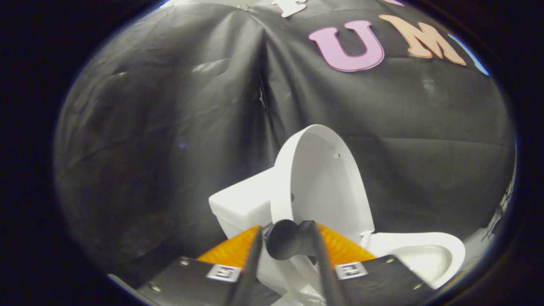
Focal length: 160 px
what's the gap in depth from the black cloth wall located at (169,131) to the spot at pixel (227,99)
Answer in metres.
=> About 0.099 metres.
